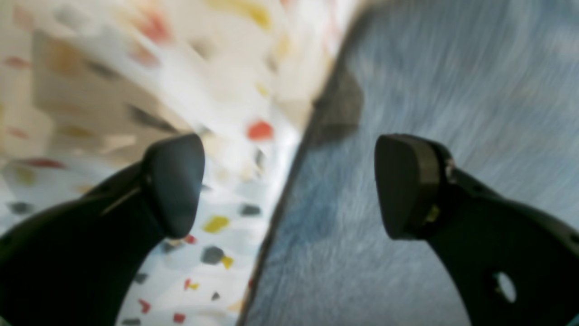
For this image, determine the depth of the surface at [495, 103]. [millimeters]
150 mm.
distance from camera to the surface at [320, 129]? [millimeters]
132 mm.
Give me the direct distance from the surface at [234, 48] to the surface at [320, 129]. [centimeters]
5.7 cm.
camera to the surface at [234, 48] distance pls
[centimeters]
10.9 cm.
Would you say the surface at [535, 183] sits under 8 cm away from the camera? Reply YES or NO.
NO.
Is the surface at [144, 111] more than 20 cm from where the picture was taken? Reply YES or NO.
NO.
